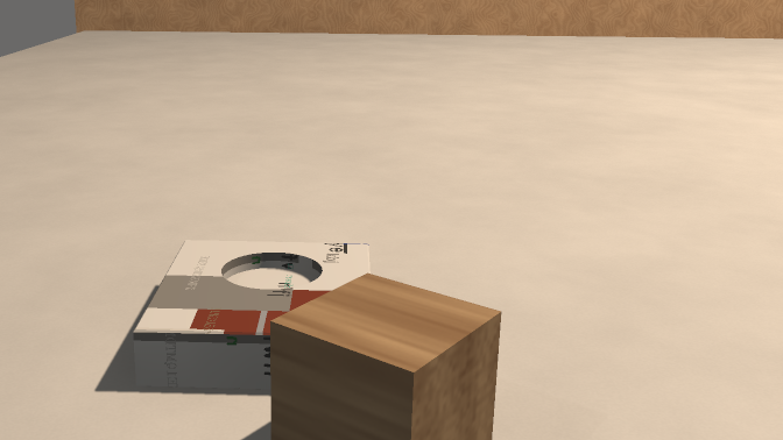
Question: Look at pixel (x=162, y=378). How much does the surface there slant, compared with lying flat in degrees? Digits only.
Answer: 90

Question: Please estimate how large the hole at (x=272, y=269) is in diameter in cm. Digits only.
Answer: 3.1

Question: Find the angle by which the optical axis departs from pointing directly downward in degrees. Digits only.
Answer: 72

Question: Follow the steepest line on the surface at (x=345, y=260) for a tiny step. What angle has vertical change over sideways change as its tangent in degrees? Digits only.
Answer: 0

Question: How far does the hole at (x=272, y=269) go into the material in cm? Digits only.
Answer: 0.5

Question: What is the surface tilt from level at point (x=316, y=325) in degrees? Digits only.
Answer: 0

